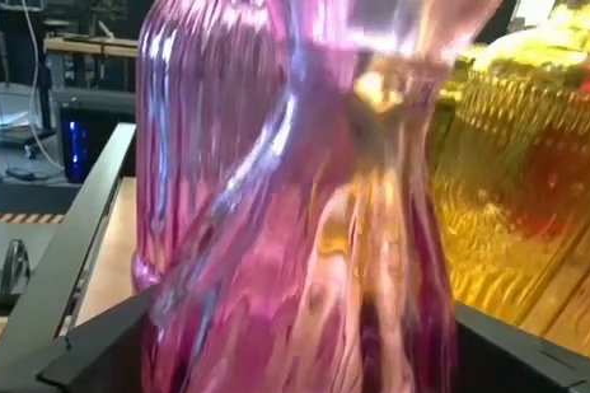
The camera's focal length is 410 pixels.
The distance separating the yellow vase at 547,183 from the fingertips is 9.4 cm.
To be aimed dead at the pink vase at 210,69, I should move in my camera view up.
The left-right offset of the pink vase at 210,69 with respect to the end effector is 2.2 cm left.
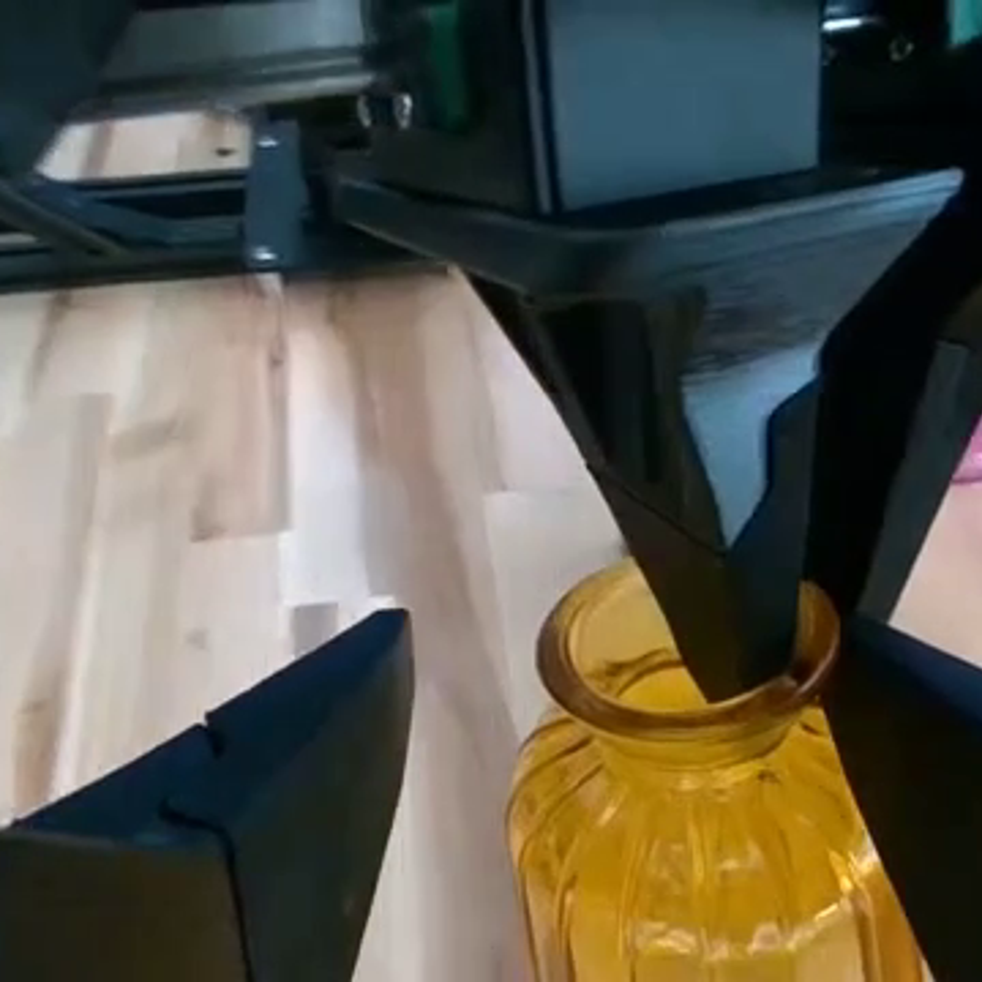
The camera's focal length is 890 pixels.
The distance separating the yellow vase at 702,876 from the fingertips is 2.7 cm.
